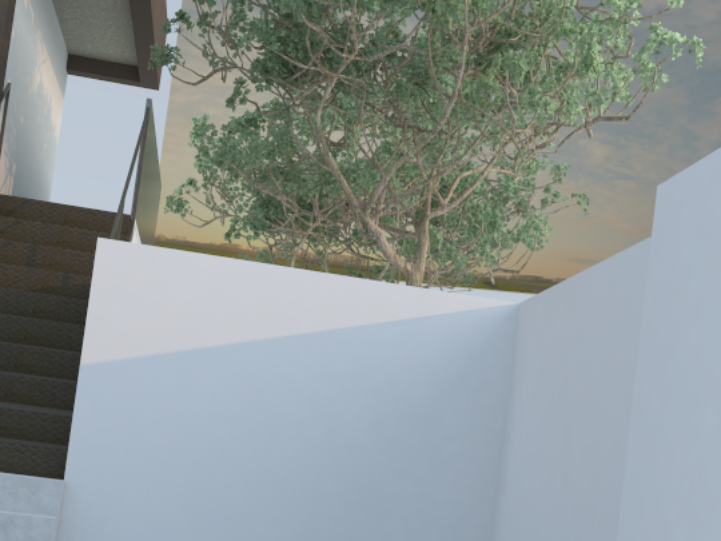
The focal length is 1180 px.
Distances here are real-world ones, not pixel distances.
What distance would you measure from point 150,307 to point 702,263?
4.13m

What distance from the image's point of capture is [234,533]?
726 cm

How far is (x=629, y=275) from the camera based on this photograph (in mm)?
5750

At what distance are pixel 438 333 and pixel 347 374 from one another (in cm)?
65

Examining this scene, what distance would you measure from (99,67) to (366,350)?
6993 mm

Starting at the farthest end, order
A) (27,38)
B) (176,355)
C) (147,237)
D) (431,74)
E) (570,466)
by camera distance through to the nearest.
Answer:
(147,237) > (27,38) > (431,74) > (176,355) > (570,466)

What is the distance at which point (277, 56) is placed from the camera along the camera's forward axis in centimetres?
985

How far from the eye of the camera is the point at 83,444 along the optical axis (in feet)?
23.7

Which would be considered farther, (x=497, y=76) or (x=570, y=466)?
(x=497, y=76)

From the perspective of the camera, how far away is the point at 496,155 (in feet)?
30.0

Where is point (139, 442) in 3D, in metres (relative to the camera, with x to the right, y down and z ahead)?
(-1.37, 1.06, 7.27)

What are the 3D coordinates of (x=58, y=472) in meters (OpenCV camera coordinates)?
(-1.89, 1.26, 7.35)

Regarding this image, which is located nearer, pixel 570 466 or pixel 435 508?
pixel 570 466

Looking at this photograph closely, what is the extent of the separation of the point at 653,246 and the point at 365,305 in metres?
3.17

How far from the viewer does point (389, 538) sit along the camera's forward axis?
24.2 ft

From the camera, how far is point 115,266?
7.43 meters

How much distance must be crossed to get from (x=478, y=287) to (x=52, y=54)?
35.2 ft

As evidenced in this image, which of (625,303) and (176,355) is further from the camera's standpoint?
(176,355)

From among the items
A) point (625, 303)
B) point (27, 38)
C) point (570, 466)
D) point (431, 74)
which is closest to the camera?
point (625, 303)

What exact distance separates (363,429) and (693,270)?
3.61 meters

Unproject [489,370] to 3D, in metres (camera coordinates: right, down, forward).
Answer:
(0.84, 0.65, 7.66)

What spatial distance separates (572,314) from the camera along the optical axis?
6570mm

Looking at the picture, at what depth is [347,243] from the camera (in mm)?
16667
